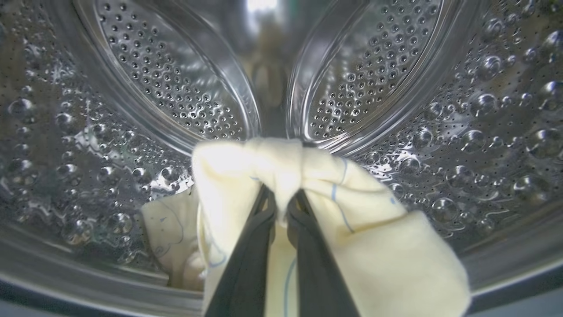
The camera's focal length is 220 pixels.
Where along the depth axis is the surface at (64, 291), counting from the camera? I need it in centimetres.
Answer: 12.2 centimetres
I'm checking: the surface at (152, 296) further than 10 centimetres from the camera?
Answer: Yes
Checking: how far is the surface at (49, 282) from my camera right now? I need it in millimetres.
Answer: 119 millimetres
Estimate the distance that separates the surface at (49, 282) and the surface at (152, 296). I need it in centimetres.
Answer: 6.3 centimetres
